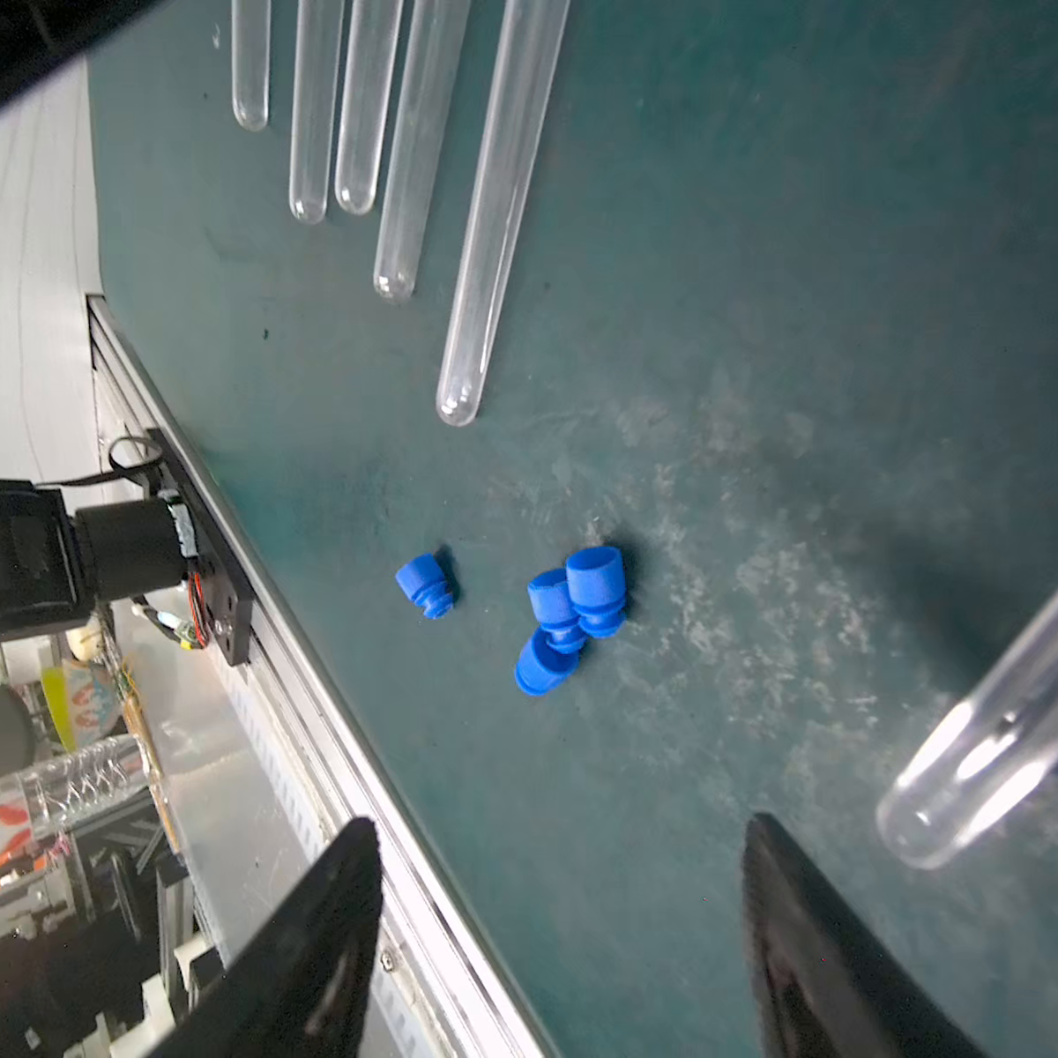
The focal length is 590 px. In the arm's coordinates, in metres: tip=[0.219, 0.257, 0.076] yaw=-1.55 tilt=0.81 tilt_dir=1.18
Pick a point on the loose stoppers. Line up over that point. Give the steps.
Loose stoppers: pixel (568, 609)
Going straight down, the gripper lands at: (750, 706)
Error right in the image ≈ -0.049 m
Error up in the image ≈ 0.014 m
Image right, in the arm's axes = (cos(yaw), sin(yaw)) = (cos(-1.55), sin(-1.55)) = (0.021, -1.000)
Image up, in the arm's axes = (-sin(yaw), cos(yaw)) = (1.000, 0.021)
Move = error right × image right + error up × image up = -0.049 × (0.021, -1.000) + 0.014 × (1.000, 0.021) = (0.013, 0.049) m
Goal = tip + move = (0.219, 0.257) + (0.013, 0.049) = (0.232, 0.306) m
Length of the move = √(0.013² + 0.049²) = 0.051 m
Already lined up (within 0.02 m)? 0.051 ≥ 0.02, so no
